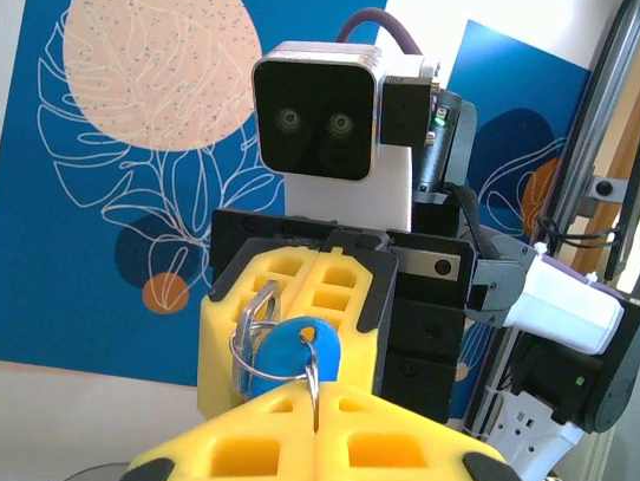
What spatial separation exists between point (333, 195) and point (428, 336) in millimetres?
64

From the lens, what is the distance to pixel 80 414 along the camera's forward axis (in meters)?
0.643

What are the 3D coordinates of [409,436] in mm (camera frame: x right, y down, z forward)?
(14, 30, 71)

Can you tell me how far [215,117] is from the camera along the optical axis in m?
0.598

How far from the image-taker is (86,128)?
56.0cm

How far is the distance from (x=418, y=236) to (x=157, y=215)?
19.67 inches

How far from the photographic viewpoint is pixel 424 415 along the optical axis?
0.562ft

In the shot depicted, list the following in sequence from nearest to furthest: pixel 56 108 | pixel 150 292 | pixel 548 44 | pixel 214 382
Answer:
pixel 214 382
pixel 56 108
pixel 150 292
pixel 548 44

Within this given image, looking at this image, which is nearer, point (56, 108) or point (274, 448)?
point (274, 448)

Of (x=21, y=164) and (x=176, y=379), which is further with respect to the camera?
(x=176, y=379)

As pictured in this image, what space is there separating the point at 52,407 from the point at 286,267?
640 mm

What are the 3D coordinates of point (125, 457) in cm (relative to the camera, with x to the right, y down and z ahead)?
(-28.5, 31.9, 67.6)

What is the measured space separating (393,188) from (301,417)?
11.5 centimetres

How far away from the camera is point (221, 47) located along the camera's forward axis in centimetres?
57.9

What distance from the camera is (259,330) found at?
120 millimetres

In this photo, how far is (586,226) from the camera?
0.784m

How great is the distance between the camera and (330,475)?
0.061m
